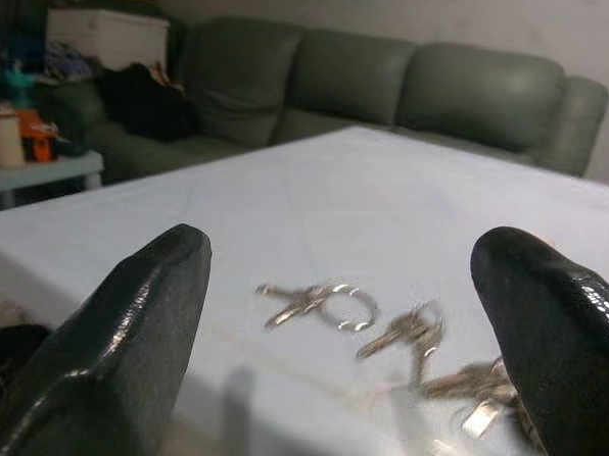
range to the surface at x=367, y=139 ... 32.2 inches
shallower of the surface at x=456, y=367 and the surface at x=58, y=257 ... the surface at x=456, y=367
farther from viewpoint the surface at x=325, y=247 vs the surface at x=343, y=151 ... the surface at x=343, y=151
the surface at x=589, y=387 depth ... 2.5 inches
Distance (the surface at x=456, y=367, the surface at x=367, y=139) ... 24.8 inches
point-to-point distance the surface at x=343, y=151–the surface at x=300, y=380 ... 21.1 inches
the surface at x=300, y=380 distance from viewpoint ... 8.7 inches
